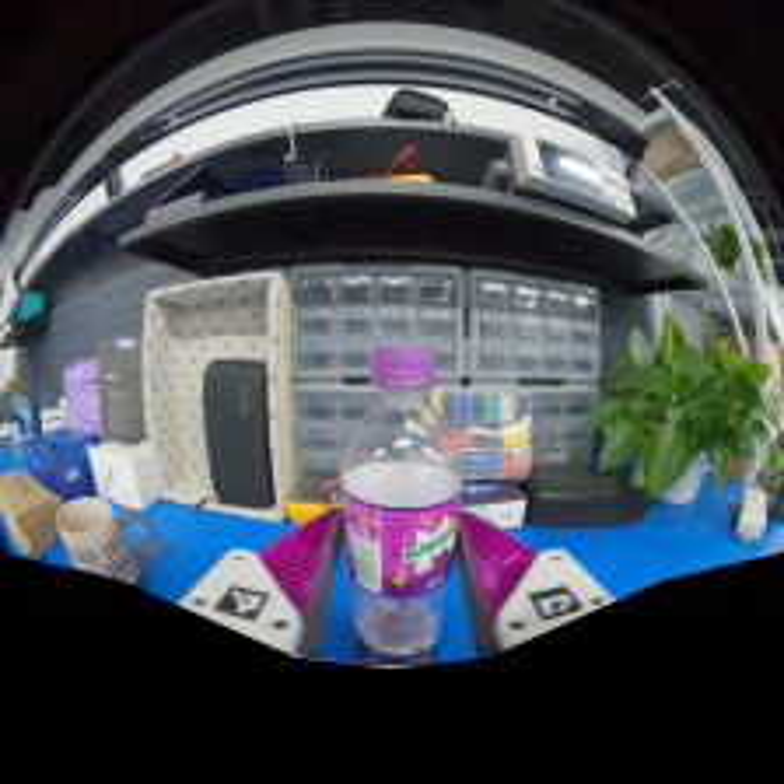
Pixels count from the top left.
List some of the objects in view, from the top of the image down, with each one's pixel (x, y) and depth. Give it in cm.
1. beige fabric storage box: [187, 327], 43.1 cm
2. black speaker: [236, 418], 37.6 cm
3. black case: [558, 495], 34.5 cm
4. white box: [495, 502], 36.7 cm

